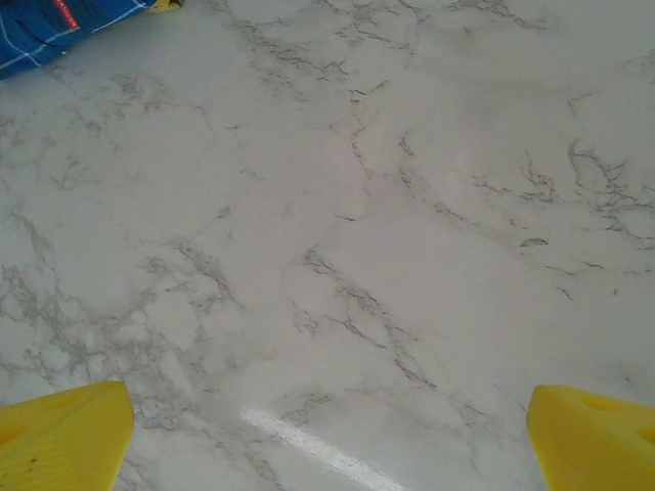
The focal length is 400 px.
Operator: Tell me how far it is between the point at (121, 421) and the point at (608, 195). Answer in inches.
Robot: The point at (608, 195) lies at a distance from the point at (121, 421) of about 10.1 inches.
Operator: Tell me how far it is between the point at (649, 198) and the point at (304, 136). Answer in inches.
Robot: The point at (304, 136) lies at a distance from the point at (649, 198) of about 8.6 inches.
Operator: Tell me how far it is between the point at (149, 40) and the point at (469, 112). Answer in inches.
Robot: The point at (469, 112) lies at a distance from the point at (149, 40) of about 12.1 inches.
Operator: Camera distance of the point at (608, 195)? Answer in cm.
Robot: The distance from the camera to the point at (608, 195) is 22.5 centimeters.
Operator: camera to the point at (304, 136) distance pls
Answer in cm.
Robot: The distance between the lens and the point at (304, 136) is 30.4 centimeters.
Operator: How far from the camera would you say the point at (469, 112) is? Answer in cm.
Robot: The point at (469, 112) lies at roughly 26.0 centimeters from the camera.
